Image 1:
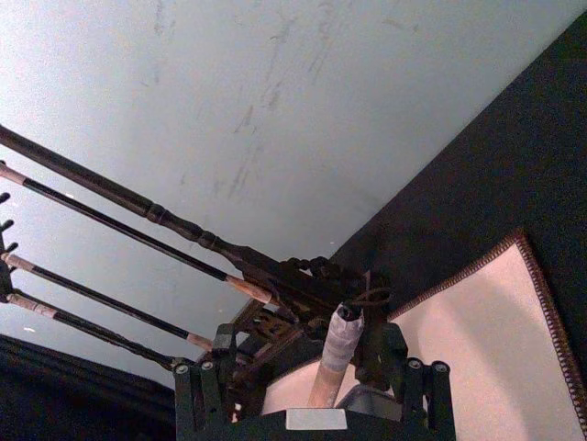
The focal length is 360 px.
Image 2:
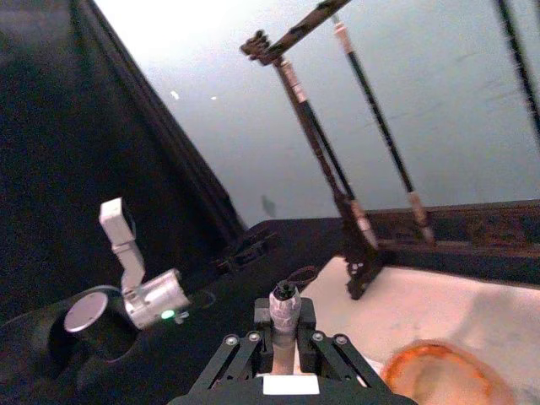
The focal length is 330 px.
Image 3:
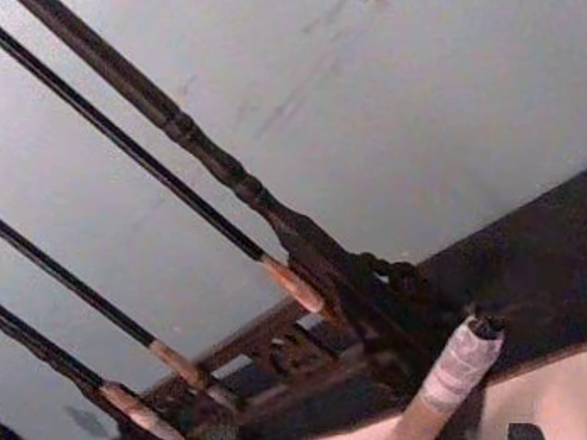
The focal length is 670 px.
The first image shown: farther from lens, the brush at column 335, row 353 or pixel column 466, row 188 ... pixel column 466, row 188
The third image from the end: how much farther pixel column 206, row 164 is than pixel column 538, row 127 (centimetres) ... 18.4
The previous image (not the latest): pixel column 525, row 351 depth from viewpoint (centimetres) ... 28.3
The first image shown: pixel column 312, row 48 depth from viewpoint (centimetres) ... 31.3
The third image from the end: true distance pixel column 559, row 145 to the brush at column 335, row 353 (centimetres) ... 18.9
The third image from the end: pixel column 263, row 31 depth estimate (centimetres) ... 31.1
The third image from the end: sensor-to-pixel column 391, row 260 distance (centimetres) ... 34.3
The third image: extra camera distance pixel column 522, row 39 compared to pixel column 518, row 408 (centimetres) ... 7.2
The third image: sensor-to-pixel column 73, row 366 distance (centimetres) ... 45.5
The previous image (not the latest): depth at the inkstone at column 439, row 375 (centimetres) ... 28.7
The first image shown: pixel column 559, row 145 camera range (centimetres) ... 22.1
